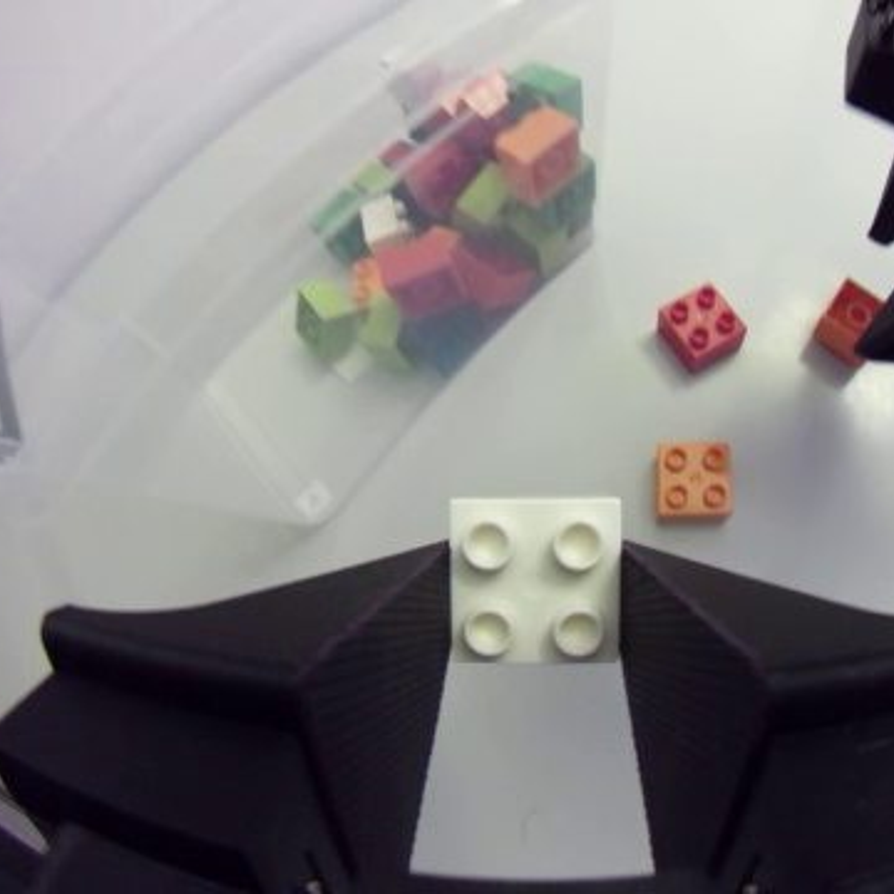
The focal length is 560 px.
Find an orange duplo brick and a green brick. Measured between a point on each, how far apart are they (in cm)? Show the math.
Orange duplo brick: at (691, 460), depth ~ 23.0 cm
Green brick: at (326, 311), depth ~ 17.1 cm
Difference across the image ~ 14.3 cm
Depth difference = 23.0 - 17.1 = 5.9 cm
Distance = sqrt(difference across the image**2 + depth difference**2) = sqrt(14.3**2 + 5.9**2) = 15.5 cm
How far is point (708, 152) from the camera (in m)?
0.32
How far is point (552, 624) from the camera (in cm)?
10.0
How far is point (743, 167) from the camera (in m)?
0.31
